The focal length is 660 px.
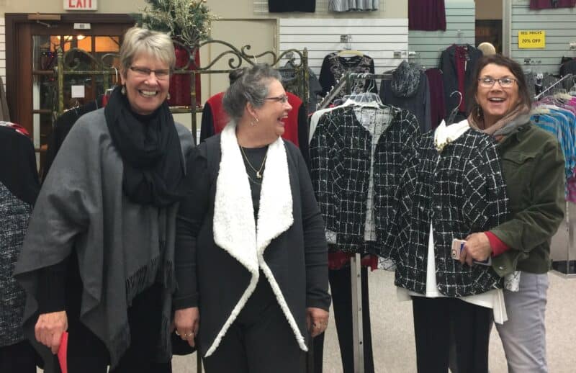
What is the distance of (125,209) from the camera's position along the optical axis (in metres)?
2.11

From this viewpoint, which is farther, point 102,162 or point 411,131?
point 411,131

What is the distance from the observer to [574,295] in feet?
17.2

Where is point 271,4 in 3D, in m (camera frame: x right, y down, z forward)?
(-0.20, -2.12, 7.67)

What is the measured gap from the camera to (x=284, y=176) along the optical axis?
225 centimetres

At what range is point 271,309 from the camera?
2.22 metres

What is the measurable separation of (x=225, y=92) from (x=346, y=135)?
0.99 m

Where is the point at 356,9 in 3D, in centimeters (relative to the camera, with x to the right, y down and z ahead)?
(80, -208, 776)

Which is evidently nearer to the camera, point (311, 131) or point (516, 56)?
point (311, 131)

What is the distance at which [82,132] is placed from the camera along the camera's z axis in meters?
2.10

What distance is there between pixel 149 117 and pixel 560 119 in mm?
4040

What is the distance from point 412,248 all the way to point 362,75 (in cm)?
149

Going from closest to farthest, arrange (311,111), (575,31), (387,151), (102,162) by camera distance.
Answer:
1. (102,162)
2. (387,151)
3. (311,111)
4. (575,31)

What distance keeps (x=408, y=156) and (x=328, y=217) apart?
0.48 m

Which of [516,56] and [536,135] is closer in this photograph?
[536,135]

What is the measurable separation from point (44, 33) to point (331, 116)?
5.51 meters

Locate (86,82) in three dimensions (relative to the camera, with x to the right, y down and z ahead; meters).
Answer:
(-2.25, -1.16, 7.36)

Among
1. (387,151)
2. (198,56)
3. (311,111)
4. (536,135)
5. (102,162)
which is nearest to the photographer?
(102,162)

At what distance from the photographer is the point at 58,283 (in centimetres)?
206

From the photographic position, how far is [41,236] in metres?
2.02

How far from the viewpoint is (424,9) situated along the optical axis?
27.4ft

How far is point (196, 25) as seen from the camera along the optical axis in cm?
347

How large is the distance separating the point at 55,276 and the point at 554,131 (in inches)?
170
